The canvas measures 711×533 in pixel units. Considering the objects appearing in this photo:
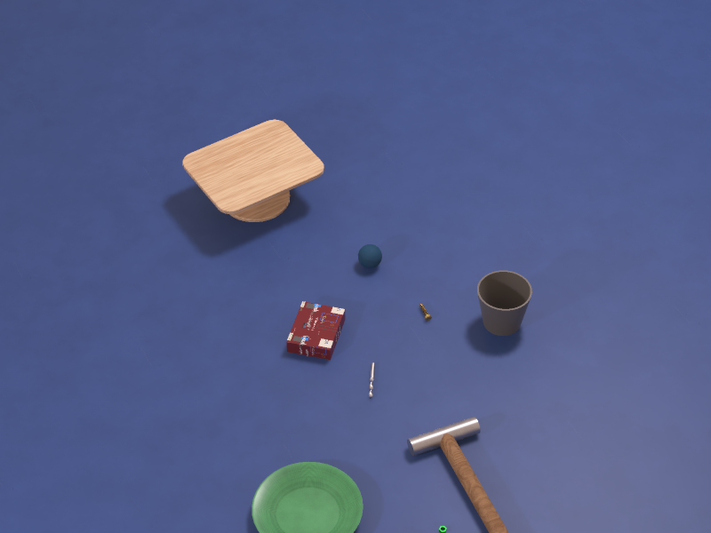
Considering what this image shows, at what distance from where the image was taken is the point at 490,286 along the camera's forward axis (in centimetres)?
243.9

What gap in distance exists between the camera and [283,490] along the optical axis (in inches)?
87.33

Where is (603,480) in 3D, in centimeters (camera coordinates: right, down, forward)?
(36.8, 31.8, 223.2)

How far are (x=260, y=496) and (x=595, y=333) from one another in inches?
24.45

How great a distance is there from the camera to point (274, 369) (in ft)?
7.85

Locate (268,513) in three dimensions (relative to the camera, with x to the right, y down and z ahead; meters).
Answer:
(-0.126, 0.359, 2.189)

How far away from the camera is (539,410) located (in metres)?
2.33

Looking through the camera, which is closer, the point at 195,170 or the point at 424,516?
the point at 424,516

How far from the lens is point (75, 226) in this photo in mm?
2627

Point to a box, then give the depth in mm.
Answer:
(315, 330), 2413 mm

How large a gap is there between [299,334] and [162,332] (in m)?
0.23

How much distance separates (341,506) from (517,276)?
49.3 cm

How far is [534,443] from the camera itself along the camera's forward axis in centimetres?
228.1

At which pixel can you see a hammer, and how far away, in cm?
[460, 465], 222.4 cm

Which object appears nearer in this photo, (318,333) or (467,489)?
(467,489)

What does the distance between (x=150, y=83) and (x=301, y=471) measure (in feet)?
3.25

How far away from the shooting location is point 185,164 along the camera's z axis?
102.66 inches

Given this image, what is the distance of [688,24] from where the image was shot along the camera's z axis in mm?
3002

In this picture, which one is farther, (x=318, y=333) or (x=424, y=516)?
(x=318, y=333)
